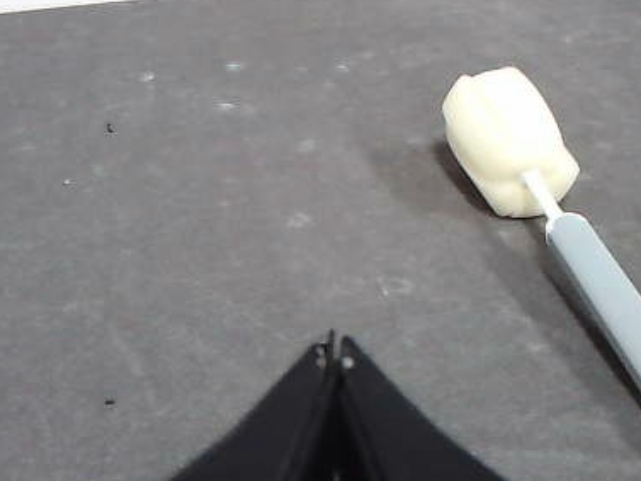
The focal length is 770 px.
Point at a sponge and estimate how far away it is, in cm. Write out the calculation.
Pixel: (504, 136)
Edge pixels: (465, 168), (551, 114)
Size in pixels = √((551 − 465)² + (168 − 114)²) = 102 px
Actual size ≈ 5.1 cm
Depth = focal length × actual size ÷ size in pixels = 770 × 5.1 ÷ 102 = 38.5 cm
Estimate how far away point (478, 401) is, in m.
0.29
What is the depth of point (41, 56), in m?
0.60
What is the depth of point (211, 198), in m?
0.42
